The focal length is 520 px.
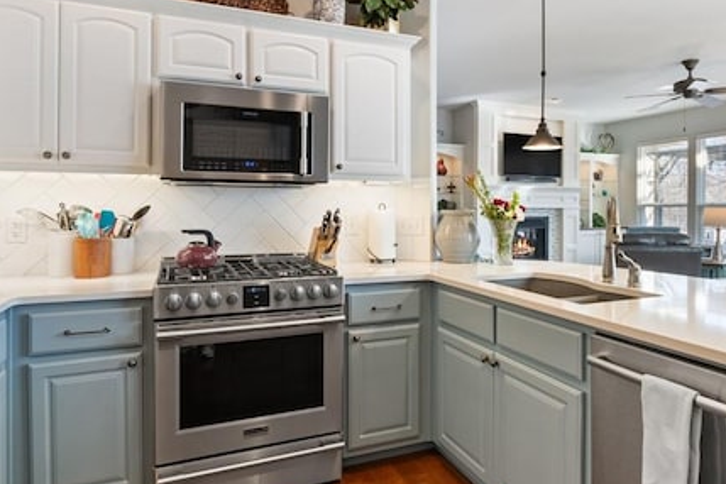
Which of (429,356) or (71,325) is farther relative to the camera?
(429,356)

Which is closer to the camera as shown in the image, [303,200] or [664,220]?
[303,200]

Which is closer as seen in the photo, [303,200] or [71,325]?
[71,325]

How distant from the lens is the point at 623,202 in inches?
330

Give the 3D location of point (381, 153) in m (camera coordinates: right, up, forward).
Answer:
(0.11, 0.48, 2.77)

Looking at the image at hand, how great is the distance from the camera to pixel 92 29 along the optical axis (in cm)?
227

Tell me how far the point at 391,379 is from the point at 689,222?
21.8ft

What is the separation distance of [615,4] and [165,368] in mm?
3693

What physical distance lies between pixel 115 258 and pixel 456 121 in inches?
245

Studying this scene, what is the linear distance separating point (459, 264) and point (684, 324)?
59.3 inches

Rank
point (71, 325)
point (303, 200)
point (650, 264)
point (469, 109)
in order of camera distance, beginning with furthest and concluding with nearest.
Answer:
1. point (469, 109)
2. point (650, 264)
3. point (303, 200)
4. point (71, 325)

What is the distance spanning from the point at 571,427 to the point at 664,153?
753 cm

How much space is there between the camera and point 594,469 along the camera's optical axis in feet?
5.02

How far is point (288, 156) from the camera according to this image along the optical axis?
2517 millimetres

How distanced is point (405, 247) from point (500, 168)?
15.9 ft

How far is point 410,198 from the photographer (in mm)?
3062

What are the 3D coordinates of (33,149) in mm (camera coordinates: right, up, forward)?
(-1356, 389, 2237)

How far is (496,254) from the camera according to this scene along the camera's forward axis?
9.31 ft

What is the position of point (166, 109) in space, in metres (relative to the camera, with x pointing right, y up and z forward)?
(-0.85, 0.59, 2.30)

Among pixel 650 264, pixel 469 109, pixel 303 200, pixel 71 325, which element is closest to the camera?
pixel 71 325

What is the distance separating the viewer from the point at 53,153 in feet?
7.42

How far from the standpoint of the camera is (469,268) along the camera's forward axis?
2702 millimetres

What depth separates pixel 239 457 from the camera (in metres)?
2.21
